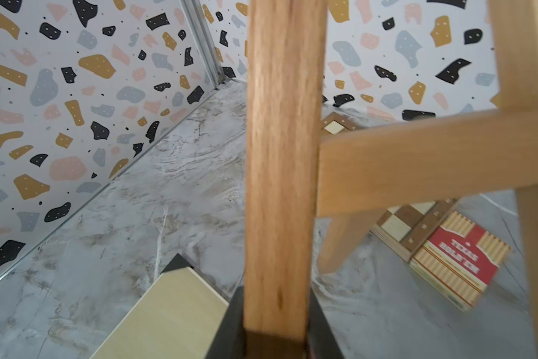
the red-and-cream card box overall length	9 cm
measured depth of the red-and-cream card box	29 cm
